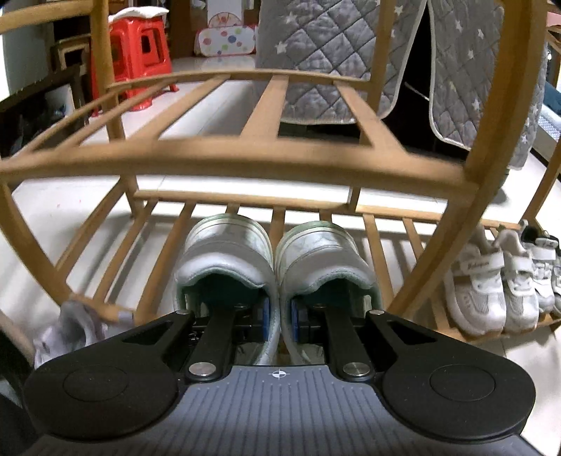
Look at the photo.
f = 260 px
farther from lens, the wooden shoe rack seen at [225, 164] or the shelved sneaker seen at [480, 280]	the shelved sneaker
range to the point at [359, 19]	0.33 meters
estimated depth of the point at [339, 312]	0.09 meters
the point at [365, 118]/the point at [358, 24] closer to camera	the point at [365, 118]
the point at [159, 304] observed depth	0.30 meters
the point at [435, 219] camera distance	0.37 meters
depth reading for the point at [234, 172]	0.10 meters
